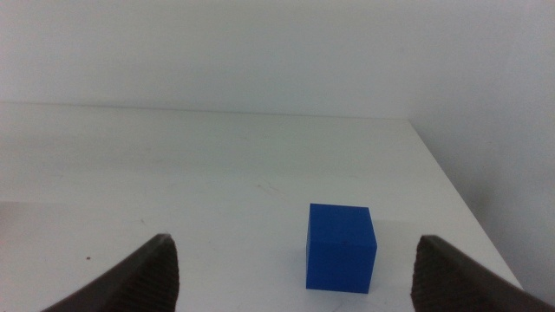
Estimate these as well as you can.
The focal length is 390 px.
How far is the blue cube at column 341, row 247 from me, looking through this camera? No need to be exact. approx. 29 cm
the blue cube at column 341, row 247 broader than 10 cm no
